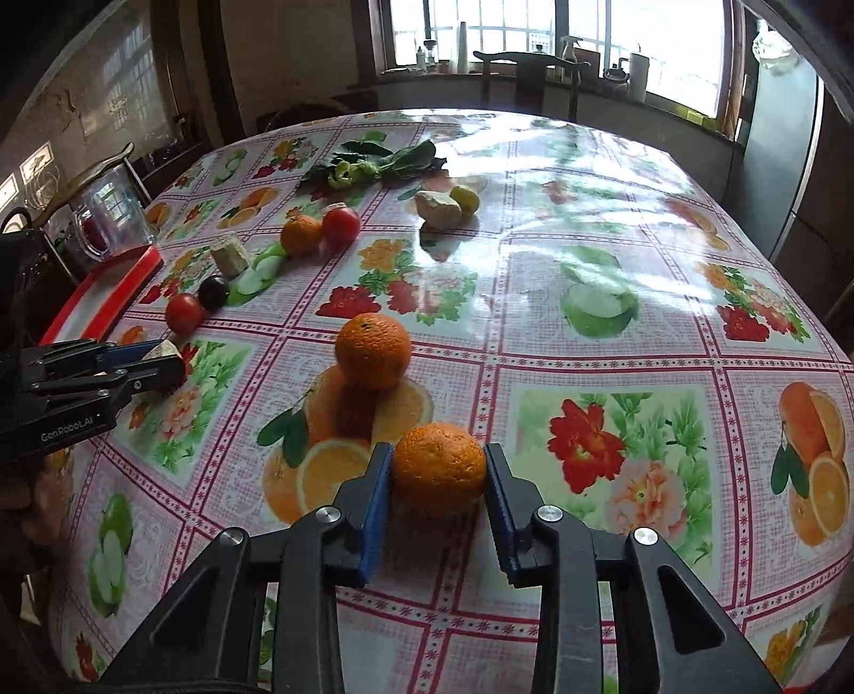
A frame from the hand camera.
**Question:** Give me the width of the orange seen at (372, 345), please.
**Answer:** 3 cm

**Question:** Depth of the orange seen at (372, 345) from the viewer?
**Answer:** 14 cm

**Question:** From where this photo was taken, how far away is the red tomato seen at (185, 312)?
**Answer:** 18 cm

